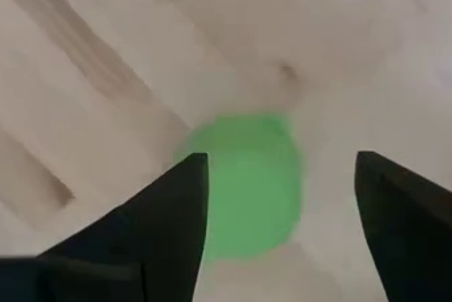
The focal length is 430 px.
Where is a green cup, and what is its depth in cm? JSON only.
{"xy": [243, 185], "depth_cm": 23.9}
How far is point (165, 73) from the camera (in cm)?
26.2
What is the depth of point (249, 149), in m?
0.24
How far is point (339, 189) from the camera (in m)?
0.28
